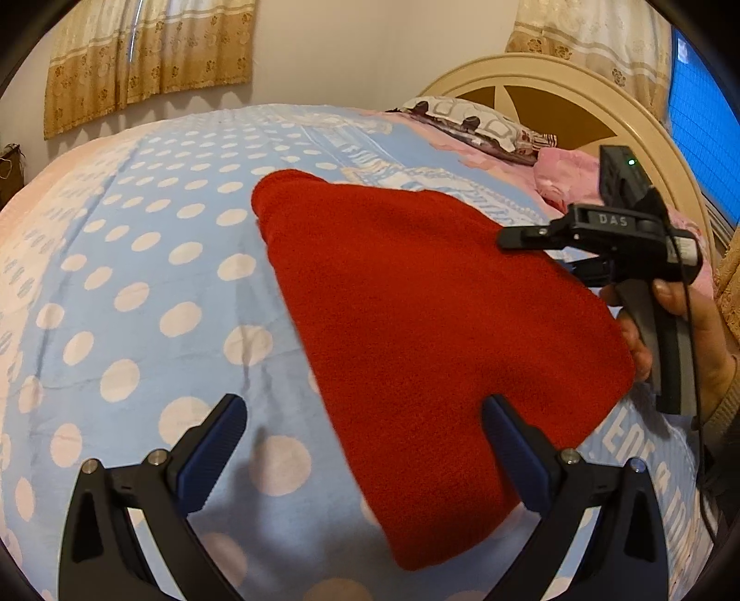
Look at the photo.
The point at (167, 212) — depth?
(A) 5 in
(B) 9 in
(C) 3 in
(B)
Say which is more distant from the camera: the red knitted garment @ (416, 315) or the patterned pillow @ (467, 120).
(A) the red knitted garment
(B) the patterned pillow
(B)
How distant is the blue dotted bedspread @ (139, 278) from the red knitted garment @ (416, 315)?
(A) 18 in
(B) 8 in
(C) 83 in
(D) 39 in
(B)
